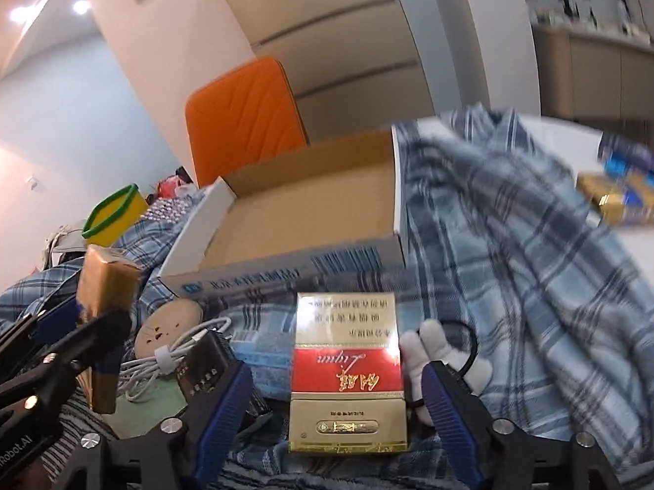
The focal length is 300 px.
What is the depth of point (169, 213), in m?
0.456
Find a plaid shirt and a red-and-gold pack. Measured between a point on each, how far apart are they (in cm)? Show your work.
Plaid shirt: pixel (504, 252), depth ≈ 18.9 cm
Red-and-gold pack: pixel (348, 389), depth ≈ 14.2 cm
Gap across the image ≈ 13.5 cm
Depth gap = 18.9 - 14.2 = 4.7 cm
Straight-line distance = sqrt(gap across the image^2 + depth gap^2) = sqrt(13.5^2 + 4.7^2) = 14.3 cm
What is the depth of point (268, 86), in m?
0.538
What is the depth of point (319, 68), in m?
0.834
